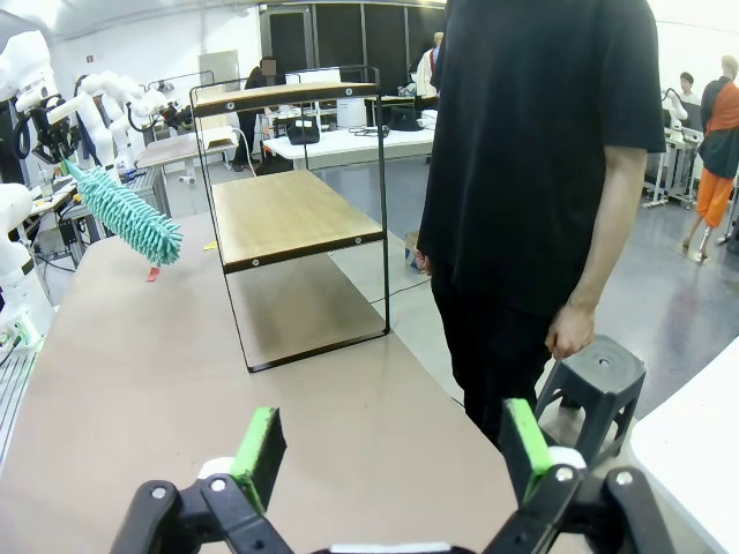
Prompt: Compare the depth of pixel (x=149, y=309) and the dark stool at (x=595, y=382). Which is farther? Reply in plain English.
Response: The dark stool at (x=595, y=382), by depth.

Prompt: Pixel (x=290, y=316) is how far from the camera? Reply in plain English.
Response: About 65.4 cm.

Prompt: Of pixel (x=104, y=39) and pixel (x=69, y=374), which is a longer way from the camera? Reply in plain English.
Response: I think pixel (x=104, y=39).

